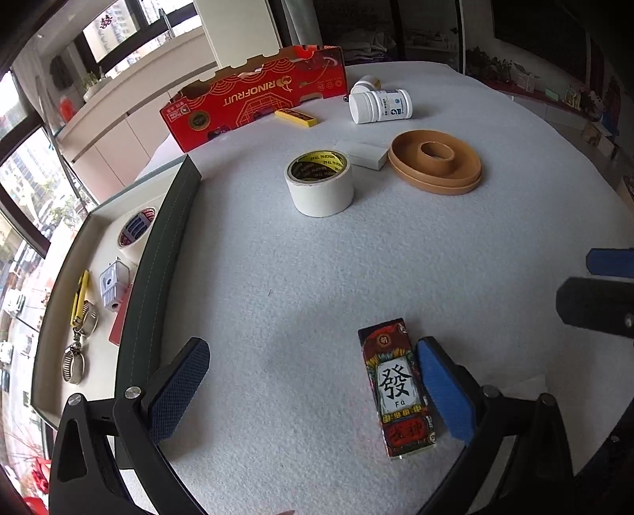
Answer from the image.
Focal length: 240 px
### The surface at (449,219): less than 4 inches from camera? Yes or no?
no

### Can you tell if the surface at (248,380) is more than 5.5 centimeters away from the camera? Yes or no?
yes

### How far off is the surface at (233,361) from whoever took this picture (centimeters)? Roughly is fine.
about 13 centimeters

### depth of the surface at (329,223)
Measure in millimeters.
about 167 millimeters

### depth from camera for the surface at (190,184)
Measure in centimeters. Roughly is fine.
about 22 centimeters

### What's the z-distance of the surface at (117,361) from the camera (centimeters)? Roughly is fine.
about 10 centimeters

